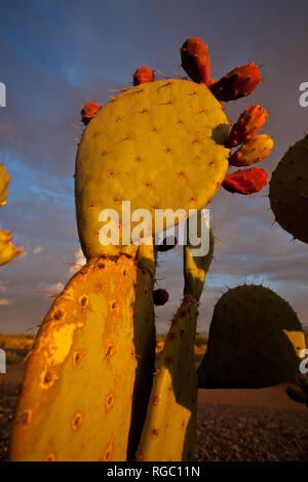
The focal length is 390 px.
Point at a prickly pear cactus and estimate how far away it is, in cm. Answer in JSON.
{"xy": [120, 273], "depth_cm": 43.1}
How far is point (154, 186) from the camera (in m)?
0.480
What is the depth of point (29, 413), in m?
0.314
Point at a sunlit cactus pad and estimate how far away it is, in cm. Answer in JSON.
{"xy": [151, 153], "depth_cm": 49.1}
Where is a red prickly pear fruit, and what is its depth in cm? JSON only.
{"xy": [237, 83], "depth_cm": 53.8}
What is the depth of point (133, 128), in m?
0.504
